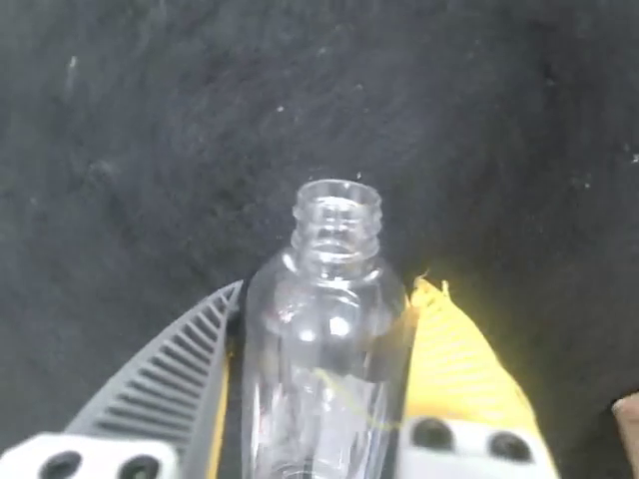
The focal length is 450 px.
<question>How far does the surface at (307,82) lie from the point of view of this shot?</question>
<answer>11.1cm.</answer>
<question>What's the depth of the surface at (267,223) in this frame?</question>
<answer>12.6cm.</answer>
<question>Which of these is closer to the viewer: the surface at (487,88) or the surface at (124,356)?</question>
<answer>The surface at (487,88).</answer>
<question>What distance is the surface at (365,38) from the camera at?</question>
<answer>10.7cm.</answer>
